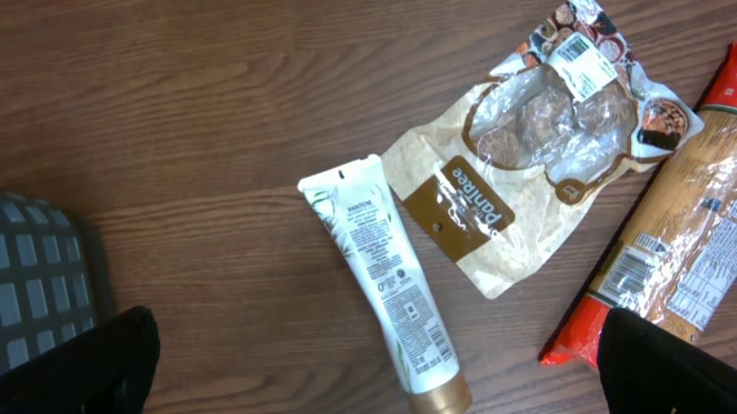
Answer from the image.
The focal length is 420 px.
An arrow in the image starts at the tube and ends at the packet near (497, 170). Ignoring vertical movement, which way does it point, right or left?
right

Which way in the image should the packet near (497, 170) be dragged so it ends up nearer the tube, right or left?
left

